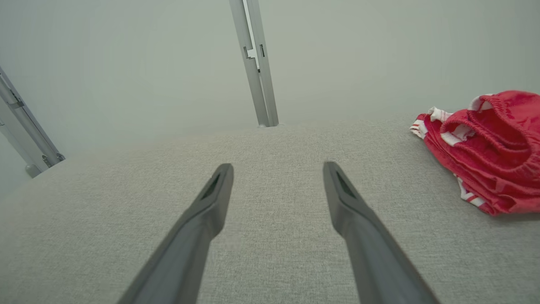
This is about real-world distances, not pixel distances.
1. Quick check: how far is point (x=515, y=291) from point (x=131, y=186)? Tell me briefly.
The distance from point (x=515, y=291) to point (x=131, y=186) is 0.453 meters.
2. Which would the camera see as farther away: point (x=38, y=30) or point (x=211, y=140)? Answer in a sentence.
Out of point (x=38, y=30) and point (x=211, y=140), the one further from the camera is point (x=38, y=30).
3. which is nearer, point (x=103, y=182) or point (x=100, y=52)
Answer in a sentence.
Measured from the camera, the closer of point (x=103, y=182) and point (x=100, y=52) is point (x=103, y=182).
4. Give me the range from the camera to point (x=131, y=186). Tell me briefly.
The camera sees point (x=131, y=186) at a depth of 0.358 meters.
5. How much distance separates the camera from point (x=515, y=291)? Tell me briefly.
Point (x=515, y=291) has a depth from the camera of 0.152 meters.
6. Please tell me the depth of point (x=136, y=172) as seen from the camera. Tell me briefly.
Point (x=136, y=172) sits 0.395 meters from the camera.
